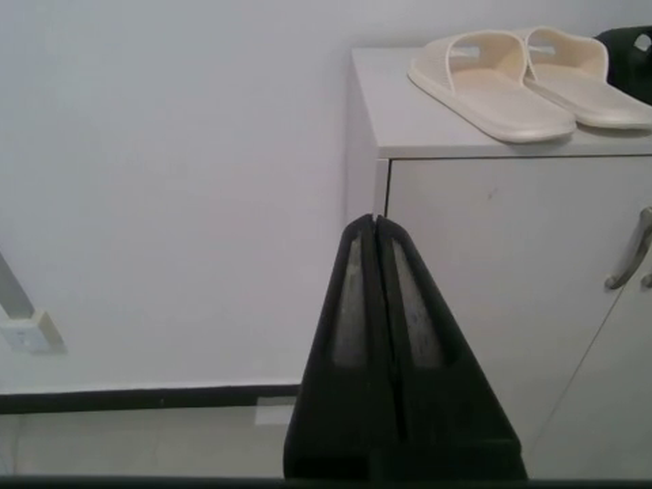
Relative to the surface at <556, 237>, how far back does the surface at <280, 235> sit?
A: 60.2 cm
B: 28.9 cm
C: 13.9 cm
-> B
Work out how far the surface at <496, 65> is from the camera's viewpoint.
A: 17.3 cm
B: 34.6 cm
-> B
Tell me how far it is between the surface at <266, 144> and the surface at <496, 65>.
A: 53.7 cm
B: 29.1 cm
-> B
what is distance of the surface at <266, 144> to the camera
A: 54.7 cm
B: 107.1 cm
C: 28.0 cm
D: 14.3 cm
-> A
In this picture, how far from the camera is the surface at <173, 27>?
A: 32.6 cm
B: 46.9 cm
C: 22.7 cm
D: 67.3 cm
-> B
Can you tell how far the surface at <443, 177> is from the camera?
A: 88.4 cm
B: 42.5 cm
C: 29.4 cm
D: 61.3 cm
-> C
